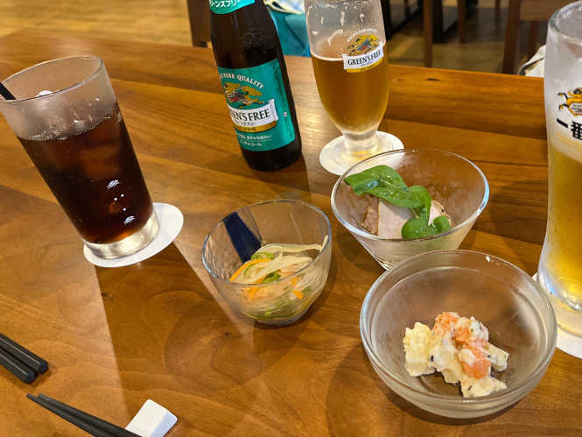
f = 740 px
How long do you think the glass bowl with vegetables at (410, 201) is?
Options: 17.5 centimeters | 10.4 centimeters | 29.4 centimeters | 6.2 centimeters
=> 10.4 centimeters
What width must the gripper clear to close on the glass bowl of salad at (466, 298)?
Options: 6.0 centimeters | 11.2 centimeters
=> 11.2 centimeters
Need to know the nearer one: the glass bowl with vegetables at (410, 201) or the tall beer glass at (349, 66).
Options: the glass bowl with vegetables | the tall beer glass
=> the glass bowl with vegetables
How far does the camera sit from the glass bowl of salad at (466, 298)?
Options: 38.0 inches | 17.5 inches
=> 17.5 inches
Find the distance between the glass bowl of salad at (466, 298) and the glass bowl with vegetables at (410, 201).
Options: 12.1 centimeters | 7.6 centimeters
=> 7.6 centimeters
